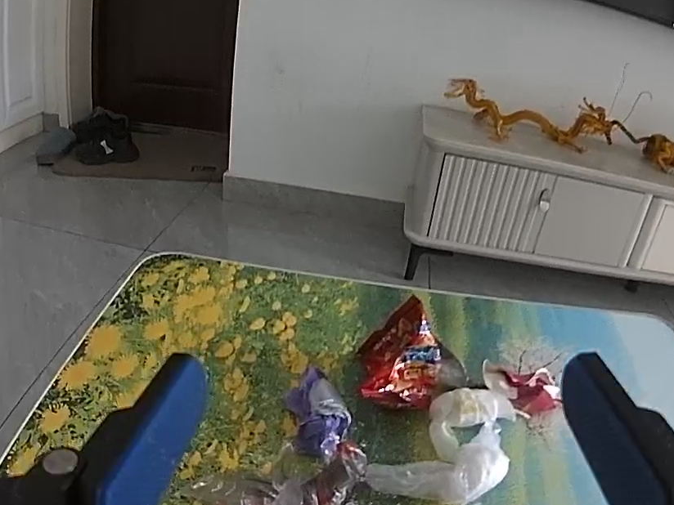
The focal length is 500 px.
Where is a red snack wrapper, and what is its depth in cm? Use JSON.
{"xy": [402, 359], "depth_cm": 35.3}
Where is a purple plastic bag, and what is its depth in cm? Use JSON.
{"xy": [316, 407], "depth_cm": 31.6}
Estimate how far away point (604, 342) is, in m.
0.46
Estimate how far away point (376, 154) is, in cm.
152.6
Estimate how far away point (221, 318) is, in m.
0.42
